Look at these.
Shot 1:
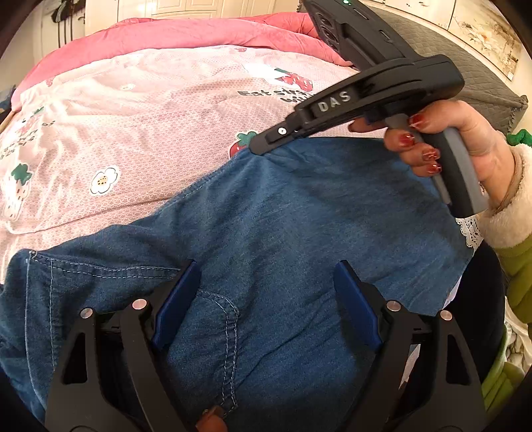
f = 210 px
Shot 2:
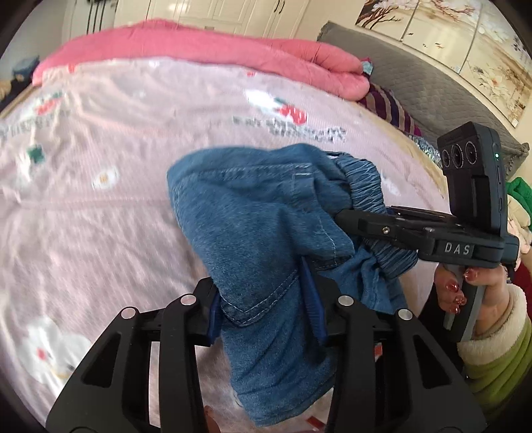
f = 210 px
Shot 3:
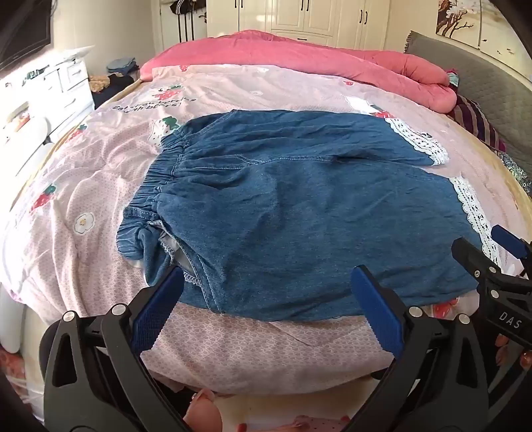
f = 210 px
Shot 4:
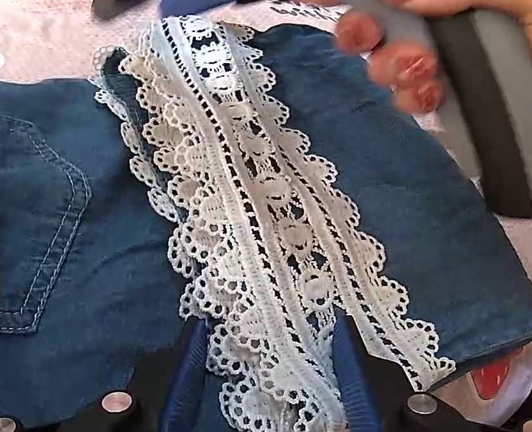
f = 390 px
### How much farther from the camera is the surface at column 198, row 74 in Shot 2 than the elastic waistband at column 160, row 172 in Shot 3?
20.1 cm

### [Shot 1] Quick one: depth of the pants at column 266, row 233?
~12.5 cm

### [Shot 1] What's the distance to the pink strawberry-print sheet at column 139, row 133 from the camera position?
~18.3 cm

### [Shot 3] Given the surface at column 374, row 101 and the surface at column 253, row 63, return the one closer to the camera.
the surface at column 374, row 101

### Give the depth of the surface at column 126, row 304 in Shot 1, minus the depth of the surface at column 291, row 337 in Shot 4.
-3.6 cm

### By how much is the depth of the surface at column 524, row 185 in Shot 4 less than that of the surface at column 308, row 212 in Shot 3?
7.6 cm

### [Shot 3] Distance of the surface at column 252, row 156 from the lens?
~25.9 cm

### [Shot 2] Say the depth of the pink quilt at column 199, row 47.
~46.6 cm

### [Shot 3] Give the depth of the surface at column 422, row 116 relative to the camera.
~47.4 cm

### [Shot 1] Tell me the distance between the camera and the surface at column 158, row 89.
~25.5 cm

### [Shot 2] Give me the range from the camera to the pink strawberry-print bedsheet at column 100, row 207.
~14.6 cm

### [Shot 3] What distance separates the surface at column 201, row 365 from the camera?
~12.8 cm

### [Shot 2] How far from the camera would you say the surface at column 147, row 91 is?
~30.8 cm

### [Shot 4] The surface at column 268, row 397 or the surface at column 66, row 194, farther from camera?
the surface at column 66, row 194

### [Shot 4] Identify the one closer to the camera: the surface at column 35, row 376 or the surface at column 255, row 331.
the surface at column 35, row 376

